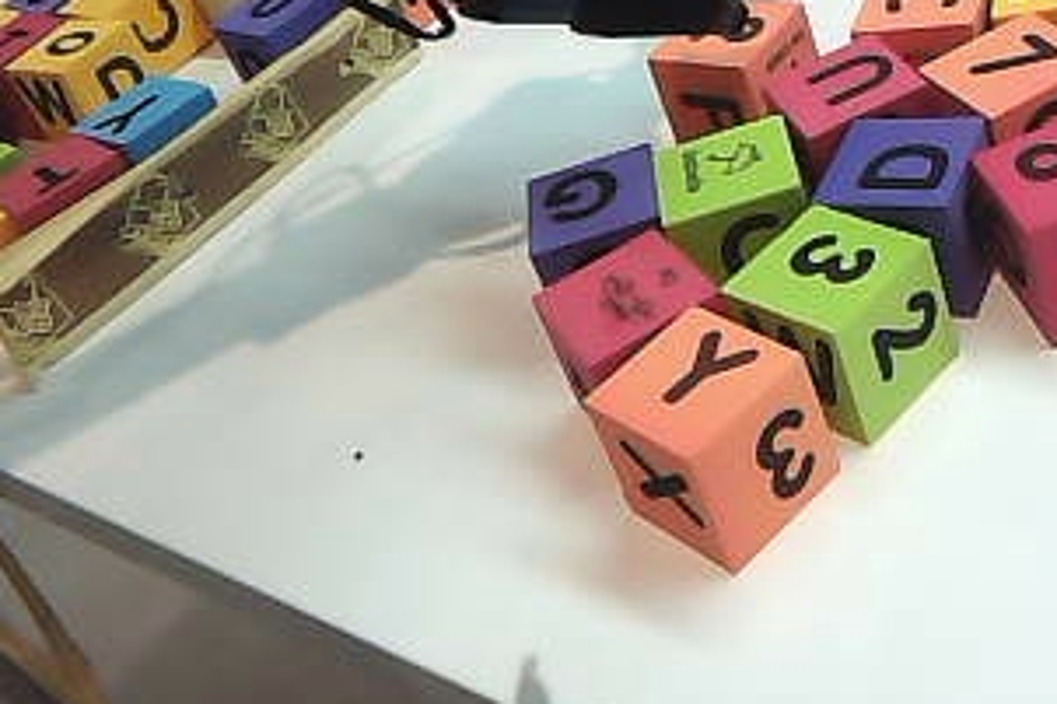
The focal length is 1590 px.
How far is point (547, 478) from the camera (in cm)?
54.4
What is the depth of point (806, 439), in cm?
49.0
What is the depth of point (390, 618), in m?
0.512
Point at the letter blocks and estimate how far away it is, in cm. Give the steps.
Pixel: (834, 225)
Edge pixels: (792, 224), (930, 387)
Size in pixels = √((930 − 792)² + (387 − 224)²) = 214 px
Real size ≈ 7.0 cm
Distance = focal length × real size ÷ size in pixels = 1590 × 7.0 ÷ 214 = 52.0 cm
